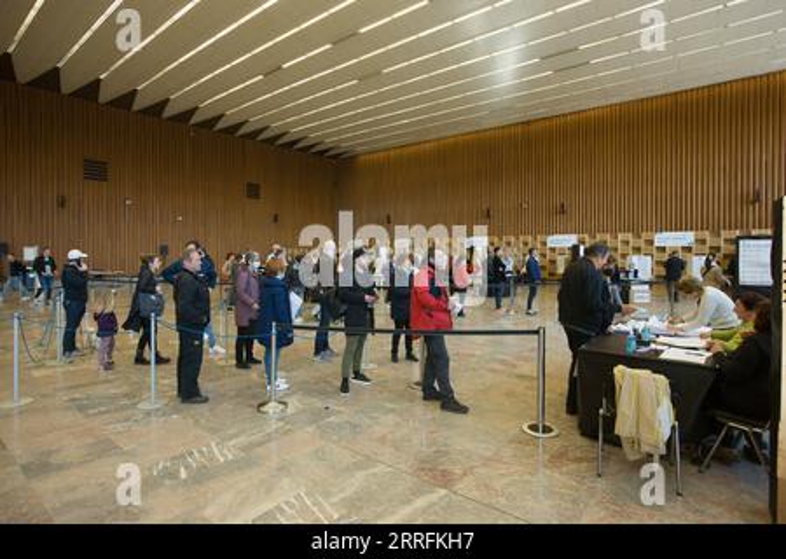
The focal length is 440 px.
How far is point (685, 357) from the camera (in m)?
3.240
